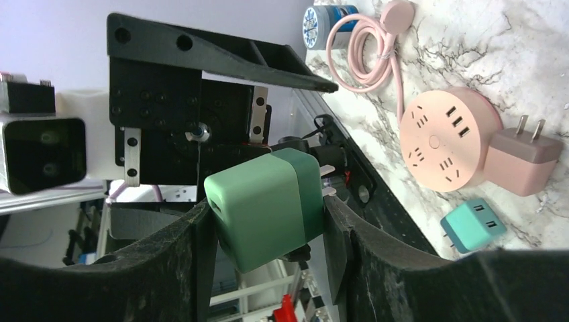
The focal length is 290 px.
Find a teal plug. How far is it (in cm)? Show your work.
Location: (473, 226)
Edge pixels: (451, 240), (493, 211)
Size in pixels = √((493 - 451)² + (240 - 211)²) = 51 px
Actual size ≈ 4.9 cm
Distance = focal length × actual size / size in pixels = 290 × 4.9 / 51 = 27.9 cm
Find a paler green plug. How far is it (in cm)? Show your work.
Location: (264, 194)
Edge pixels: (216, 228), (321, 188)
Size in pixels = √((321 - 216)² + (228 - 188)²) = 112 px
Actual size ≈ 4.6 cm
Distance = focal length × actual size / size in pixels = 290 × 4.6 / 112 = 11.9 cm
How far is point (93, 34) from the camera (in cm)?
53.8
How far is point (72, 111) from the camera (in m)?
0.172
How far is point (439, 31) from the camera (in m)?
0.310
